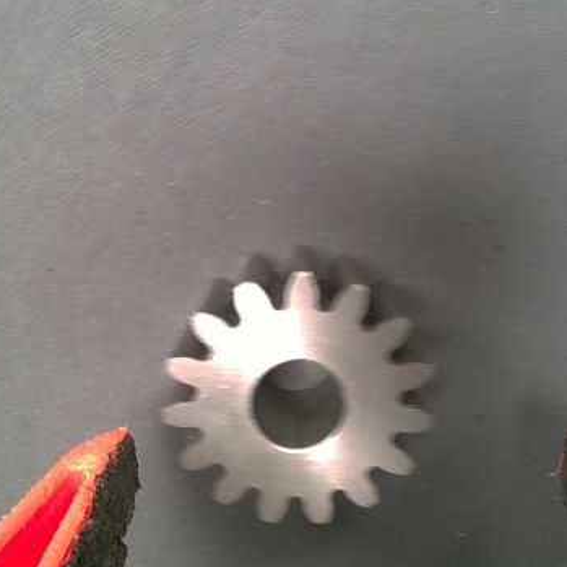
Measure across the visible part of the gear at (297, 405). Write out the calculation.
Actual span: about 3.7 cm
Edges: (291, 497), (307, 273)
Span in the image = sqrt((307 - 291)^2 + (497 - 273)^2) = 225 px
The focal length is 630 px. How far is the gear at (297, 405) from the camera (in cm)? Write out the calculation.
Distance from the camera = focal length * actual span / span in the image = 630 * 3.7 / 225 = 10.4 cm
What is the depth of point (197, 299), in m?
0.121
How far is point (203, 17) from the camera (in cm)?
11.0
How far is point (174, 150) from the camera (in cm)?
11.5
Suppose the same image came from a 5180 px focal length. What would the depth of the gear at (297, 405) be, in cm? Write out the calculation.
Distance from the camera = focal length * actual span / span in the image = 5180 * 3.7 / 225 = 85.2 cm
